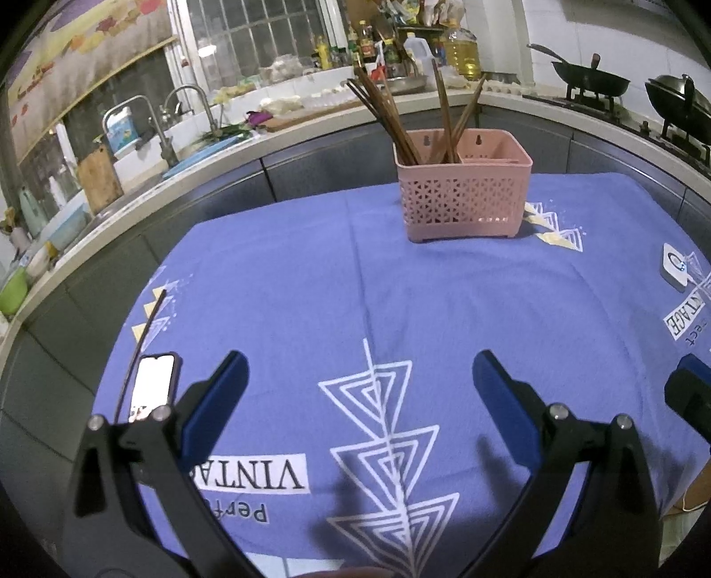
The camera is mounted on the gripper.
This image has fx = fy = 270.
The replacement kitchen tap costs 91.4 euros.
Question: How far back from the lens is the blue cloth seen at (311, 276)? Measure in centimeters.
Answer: Around 33.0 cm.

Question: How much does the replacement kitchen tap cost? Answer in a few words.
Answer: 91.4 euros

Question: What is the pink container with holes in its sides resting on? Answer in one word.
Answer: Tablecloth

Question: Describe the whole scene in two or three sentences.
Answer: A kitchen is seen from above a table covered with a blue cloth printed with white triangles and lettering. A pink basket holding several sticks stands at the far side of the table, and a phone and a thin stick lie near the left edge. Behind it, a curved-looking counter runs along the wall with a sink under the windows, bottles in the corner and dark pans on a stove at the right.

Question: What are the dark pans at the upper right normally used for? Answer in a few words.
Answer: Cooking food

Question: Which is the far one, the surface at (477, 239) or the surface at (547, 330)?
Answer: The surface at (477, 239).

